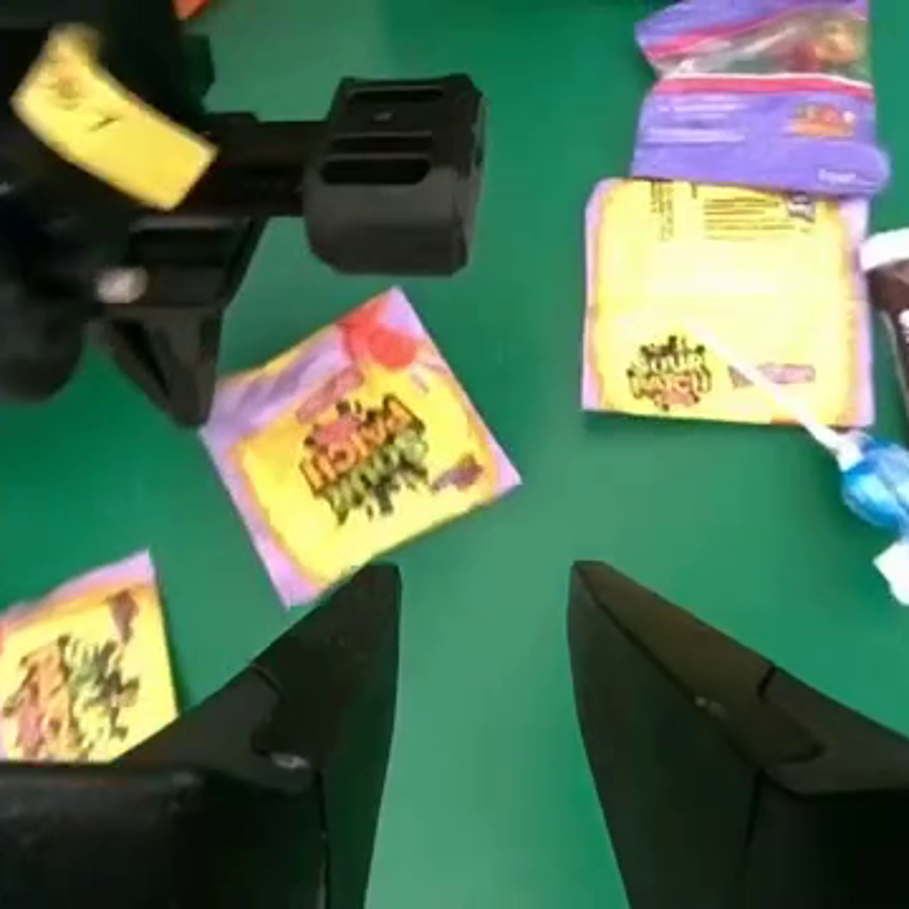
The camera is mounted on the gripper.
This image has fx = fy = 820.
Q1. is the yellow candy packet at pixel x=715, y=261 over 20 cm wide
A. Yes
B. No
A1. B

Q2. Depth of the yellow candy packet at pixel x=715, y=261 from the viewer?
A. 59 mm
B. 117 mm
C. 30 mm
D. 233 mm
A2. D

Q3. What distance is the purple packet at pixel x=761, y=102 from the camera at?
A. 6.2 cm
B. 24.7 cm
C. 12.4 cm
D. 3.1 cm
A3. B

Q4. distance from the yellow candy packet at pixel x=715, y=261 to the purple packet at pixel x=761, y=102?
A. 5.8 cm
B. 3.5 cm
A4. A

